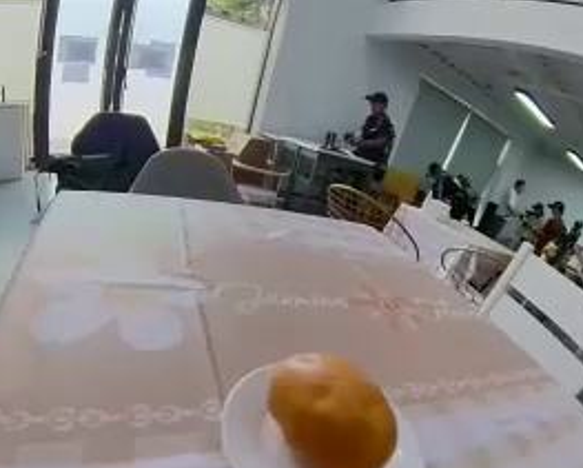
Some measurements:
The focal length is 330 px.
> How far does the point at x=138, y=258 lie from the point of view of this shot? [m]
0.39 meters
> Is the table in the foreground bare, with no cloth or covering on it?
No, it's covered.
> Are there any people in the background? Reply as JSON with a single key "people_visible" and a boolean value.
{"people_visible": true}
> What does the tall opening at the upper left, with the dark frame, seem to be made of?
It seems to be made of glass panels set in a dark frame.
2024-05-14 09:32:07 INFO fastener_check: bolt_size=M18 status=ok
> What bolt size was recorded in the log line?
M18
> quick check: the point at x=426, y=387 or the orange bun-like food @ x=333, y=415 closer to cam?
the orange bun-like food @ x=333, y=415
